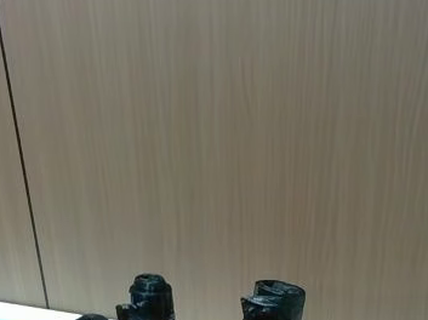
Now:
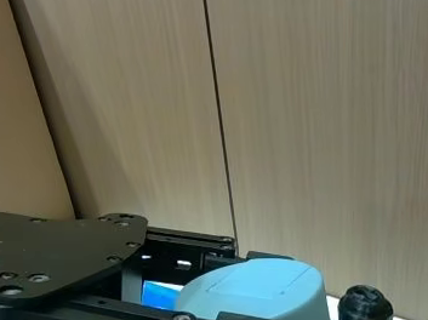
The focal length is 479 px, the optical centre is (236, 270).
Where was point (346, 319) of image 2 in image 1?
[136, 298]
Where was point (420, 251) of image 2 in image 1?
[201, 269]
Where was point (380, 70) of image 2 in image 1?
[155, 127]
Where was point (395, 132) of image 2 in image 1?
[172, 174]
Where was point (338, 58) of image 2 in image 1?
[124, 117]
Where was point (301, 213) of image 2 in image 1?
[102, 249]
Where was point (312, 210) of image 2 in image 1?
[111, 245]
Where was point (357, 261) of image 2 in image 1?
hidden
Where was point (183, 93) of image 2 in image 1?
out of view
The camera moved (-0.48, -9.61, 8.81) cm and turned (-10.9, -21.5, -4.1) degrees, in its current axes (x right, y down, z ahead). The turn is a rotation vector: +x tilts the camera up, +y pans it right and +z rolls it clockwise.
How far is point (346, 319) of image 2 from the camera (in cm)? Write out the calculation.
In image 1: (136, 298)
Lens distortion: small
With the camera's turn undone = (136, 298) rotated by (10.9, 21.5, 4.1) degrees = (320, 205)
Parallax in y = 205 - 319 = -114 px
Pixels from centre = 205 - 270 = -65 px
Depth = (focal length × move down - pixels from centre × move ahead) / parallax = (479 × (-9.61) - (-65) × 8.81) / (-114) = (-4603.19 - (-572.65)) / (-114) = -4030.54 / (-114) = 35.4 cm
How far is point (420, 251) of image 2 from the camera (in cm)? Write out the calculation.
In image 1: (201, 269)
Lens distortion: small
With the camera's turn undone = (201, 269) rotated by (10.9, 21.5, 4.1) degrees = (391, 178)
Parallax in y = 178 - 251 = -73 px
Pixels from centre = 178 - 270 = -92 px
Depth = (focal length × move down - pixels from centre × move ahead) / parallax = (479 × (-9.61) - (-92) × 8.81) / (-73) = (-4603.19 - (-810.52)) / (-73) = -3792.67 / (-73) = 52.0 cm
